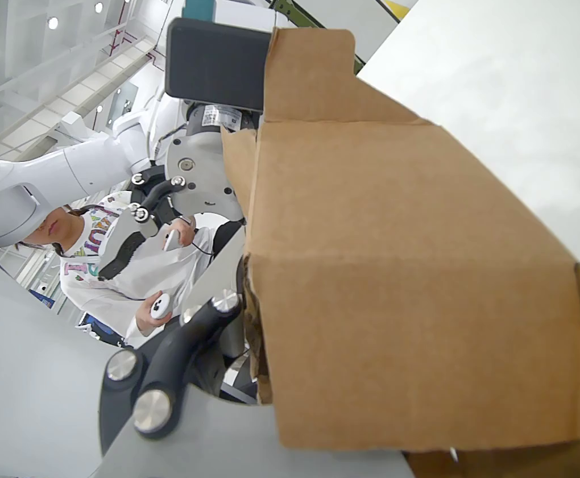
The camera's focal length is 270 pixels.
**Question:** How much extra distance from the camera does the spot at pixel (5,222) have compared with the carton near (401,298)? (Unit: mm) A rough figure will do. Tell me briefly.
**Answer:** The gap is 332 millimetres.

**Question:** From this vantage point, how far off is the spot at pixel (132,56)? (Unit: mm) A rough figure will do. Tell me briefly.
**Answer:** Around 5226 millimetres.

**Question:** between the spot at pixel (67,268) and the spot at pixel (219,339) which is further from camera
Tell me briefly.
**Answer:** The spot at pixel (67,268), by depth.

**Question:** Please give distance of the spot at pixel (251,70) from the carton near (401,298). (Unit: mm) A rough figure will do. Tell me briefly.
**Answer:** approx 103 millimetres

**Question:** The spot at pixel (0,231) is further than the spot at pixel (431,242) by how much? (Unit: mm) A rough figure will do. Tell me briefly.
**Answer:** My estimate is 324 millimetres.

